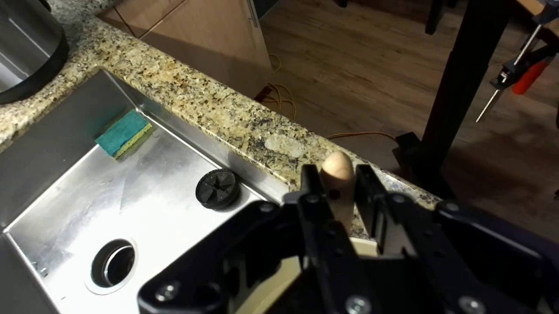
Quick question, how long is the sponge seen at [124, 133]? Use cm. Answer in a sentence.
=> The longest measurement of the sponge seen at [124, 133] is around 11.4 centimeters.
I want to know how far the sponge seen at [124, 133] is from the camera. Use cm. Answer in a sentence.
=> Looking through the camera, the sponge seen at [124, 133] is about 73.6 centimeters away.
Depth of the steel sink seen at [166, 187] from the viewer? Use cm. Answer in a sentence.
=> The range from the camera to the steel sink seen at [166, 187] is 67.6 centimeters.
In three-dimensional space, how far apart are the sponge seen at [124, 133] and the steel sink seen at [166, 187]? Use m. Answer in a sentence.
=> The 3D distance between the sponge seen at [124, 133] and the steel sink seen at [166, 187] comes to 0.176 meters.
